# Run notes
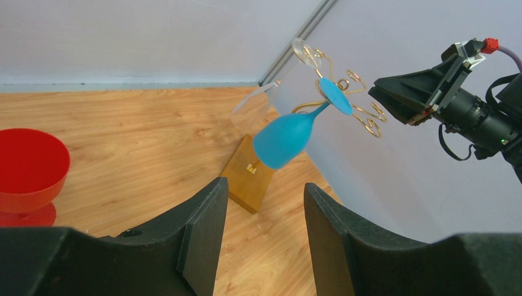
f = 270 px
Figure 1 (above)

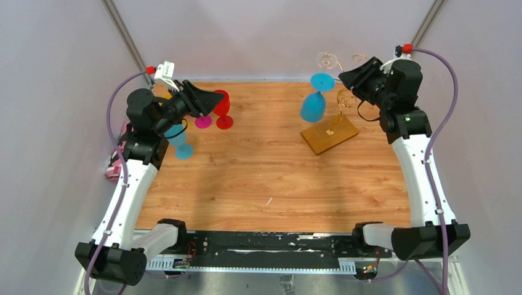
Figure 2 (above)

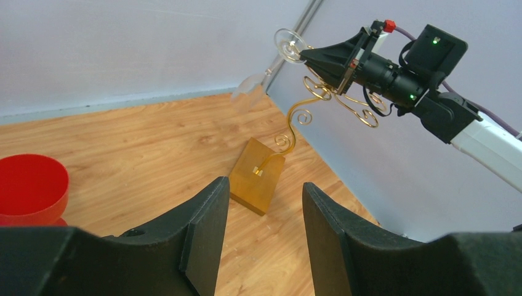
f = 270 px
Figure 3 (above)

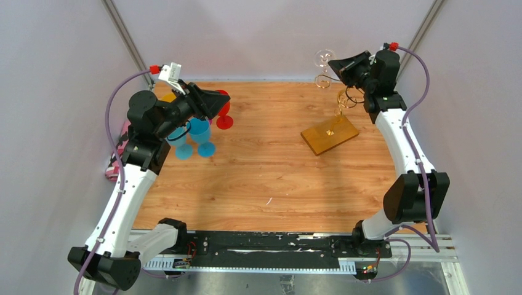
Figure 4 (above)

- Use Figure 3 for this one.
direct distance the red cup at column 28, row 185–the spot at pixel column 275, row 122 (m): 0.68
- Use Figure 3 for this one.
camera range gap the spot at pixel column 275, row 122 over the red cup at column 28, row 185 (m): 0.57
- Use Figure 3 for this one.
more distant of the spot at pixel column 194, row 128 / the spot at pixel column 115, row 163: spot at pixel column 194, row 128
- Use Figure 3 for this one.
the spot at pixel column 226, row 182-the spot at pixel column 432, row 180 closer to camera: spot at pixel column 226, row 182
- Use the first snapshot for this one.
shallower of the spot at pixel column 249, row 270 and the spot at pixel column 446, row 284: spot at pixel column 446, row 284
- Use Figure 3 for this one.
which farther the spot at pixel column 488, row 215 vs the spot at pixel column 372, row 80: spot at pixel column 488, row 215
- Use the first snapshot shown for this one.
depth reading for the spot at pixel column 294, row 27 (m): 0.88
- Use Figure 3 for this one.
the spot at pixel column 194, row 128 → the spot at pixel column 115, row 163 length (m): 0.22
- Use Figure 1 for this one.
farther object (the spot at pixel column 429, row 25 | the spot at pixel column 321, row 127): spot at pixel column 321, row 127
